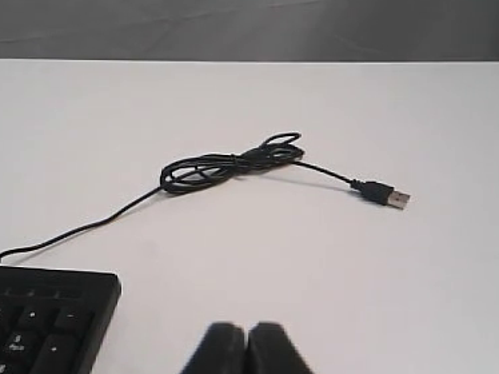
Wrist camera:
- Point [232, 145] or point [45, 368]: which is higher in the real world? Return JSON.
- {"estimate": "point [45, 368]"}
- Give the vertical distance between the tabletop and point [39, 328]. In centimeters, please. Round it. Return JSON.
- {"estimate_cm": 2}
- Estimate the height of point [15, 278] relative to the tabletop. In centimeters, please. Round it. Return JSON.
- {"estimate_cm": 2}
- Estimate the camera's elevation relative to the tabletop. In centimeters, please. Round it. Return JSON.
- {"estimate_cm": 26}
